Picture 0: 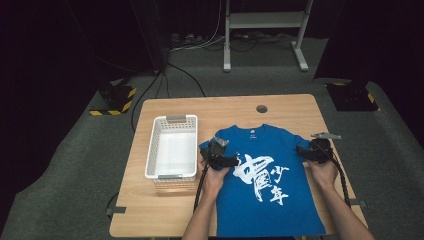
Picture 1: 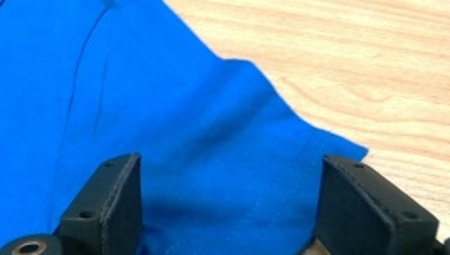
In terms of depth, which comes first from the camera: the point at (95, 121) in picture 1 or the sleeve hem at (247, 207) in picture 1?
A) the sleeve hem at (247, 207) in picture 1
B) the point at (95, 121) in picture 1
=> A
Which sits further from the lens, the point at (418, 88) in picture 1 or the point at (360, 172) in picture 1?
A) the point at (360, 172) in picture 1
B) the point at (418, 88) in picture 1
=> B
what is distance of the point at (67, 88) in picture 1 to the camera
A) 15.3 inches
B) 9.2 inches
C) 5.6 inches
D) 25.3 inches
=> C
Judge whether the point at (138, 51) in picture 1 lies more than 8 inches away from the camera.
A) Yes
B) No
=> B
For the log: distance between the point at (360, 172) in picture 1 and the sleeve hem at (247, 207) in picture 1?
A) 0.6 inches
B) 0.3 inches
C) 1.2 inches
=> C
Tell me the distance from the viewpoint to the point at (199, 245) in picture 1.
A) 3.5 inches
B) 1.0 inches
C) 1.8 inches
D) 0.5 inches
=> A
